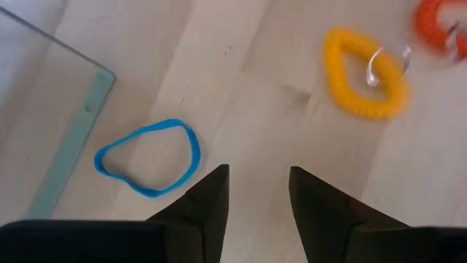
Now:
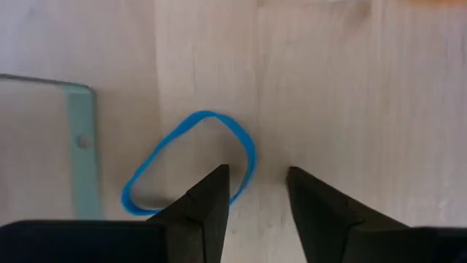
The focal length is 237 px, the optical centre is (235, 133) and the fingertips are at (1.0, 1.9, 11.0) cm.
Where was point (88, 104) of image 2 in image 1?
[107, 86]
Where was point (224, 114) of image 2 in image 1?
[191, 128]
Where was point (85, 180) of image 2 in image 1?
[78, 133]
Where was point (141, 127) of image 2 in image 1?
[133, 114]
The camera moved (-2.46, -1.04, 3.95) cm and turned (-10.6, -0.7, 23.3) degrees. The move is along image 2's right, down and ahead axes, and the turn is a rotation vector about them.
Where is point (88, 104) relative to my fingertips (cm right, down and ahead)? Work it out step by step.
Match in image 1: (107, 86)
Lens distortion: small
Without the rotation = (107, 86) rotated by (10.6, 0.7, -23.3) degrees = (89, 97)
Disparity in y = 97 - 104 = -7 px, too small to triangulate
Depth ~ 10.9 cm
Right of the camera = (x - centre x) * depth / focal length = (88 - 235) * 10.9 / 237 = -6.8 cm
Down from the camera = (y - centre y) * depth / focal length = (104 - 133) * 10.9 / 237 = -1.3 cm
Offset = (right, down, depth) - fingertips = (-6.8, -1.3, 10.9) - (1.0, 1.9, 11.0) = (-7.8, -3.2, -0.1) cm
Between the fingers? no
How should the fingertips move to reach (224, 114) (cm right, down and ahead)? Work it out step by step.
Match in image 1: (191, 128)
Lens distortion: small
Without the rotation = (191, 128) rotated by (10.6, 0.7, -23.3) degrees = (186, 102)
Disparity in x = 186 - 224 = -38 px
Pixels from centre = 186 - 235 = -49 px
Depth = (focal length * move right - pixels from centre * move ahead) / disparity = (237 * (-2.46) - (-49) * 3.95) / (-38) = (-583.02 - (-193.55)) / (-38) = -389.47 / (-38) = 10.2 cm
Right of the camera = (x - centre x) * depth / focal length = (224 - 235) * 10.2 / 237 = -0.5 cm
Down from the camera = (y - centre y) * depth / focal length = (114 - 133) * 10.2 / 237 = -0.8 cm
Offset = (right, down, depth) - fingertips = (-0.5, -0.8, 10.2) - (1.0, 1.9, 11.0) = (-1.5, -2.7, -0.8) cm
Between the fingers? no
